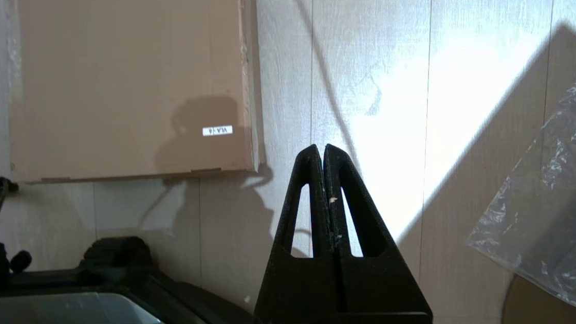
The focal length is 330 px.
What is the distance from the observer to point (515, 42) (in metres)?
0.646

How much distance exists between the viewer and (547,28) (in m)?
0.640

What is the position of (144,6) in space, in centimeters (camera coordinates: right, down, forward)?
(-21.4, -23.0, 49.7)

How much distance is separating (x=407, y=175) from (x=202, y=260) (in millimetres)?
437

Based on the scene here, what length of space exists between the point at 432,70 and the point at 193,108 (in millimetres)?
466

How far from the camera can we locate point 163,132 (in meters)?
0.487

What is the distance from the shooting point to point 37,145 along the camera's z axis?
1.582 feet

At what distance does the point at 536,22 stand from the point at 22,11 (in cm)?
89.9

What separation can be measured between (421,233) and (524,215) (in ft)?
0.592

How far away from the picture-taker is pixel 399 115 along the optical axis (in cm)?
65.4

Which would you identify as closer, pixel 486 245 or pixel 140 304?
pixel 140 304

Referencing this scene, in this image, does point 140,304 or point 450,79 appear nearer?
point 140,304

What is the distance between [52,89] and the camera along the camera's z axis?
49.0 centimetres

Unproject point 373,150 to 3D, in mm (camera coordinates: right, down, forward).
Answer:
(170, -22, 658)

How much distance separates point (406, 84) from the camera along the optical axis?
65.2cm

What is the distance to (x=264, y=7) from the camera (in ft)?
2.144

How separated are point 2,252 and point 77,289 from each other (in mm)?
140

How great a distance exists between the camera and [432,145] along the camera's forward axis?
656 millimetres

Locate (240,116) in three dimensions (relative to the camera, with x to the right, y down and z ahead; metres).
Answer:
(-0.070, -0.066, 0.490)

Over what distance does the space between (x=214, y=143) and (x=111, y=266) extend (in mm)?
226
